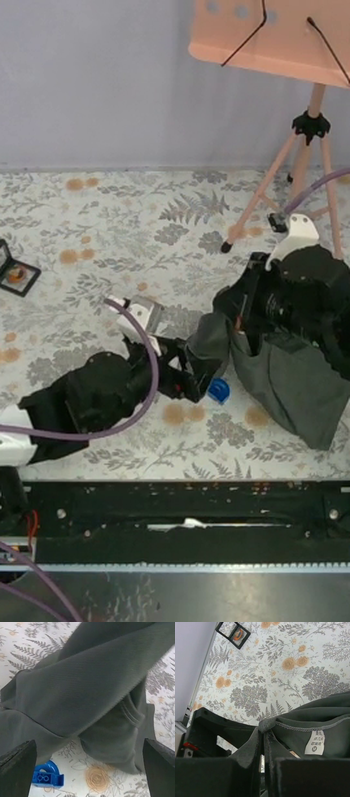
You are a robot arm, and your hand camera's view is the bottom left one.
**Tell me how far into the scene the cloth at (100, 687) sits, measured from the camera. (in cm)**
12.6 centimeters

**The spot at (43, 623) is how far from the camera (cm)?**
45.5 centimeters

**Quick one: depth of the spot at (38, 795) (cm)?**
29.5 centimeters

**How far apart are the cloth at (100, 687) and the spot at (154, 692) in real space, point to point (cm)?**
39.6 centimeters

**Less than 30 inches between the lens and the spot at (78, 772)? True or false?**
true

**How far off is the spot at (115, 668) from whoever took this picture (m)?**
0.117 meters

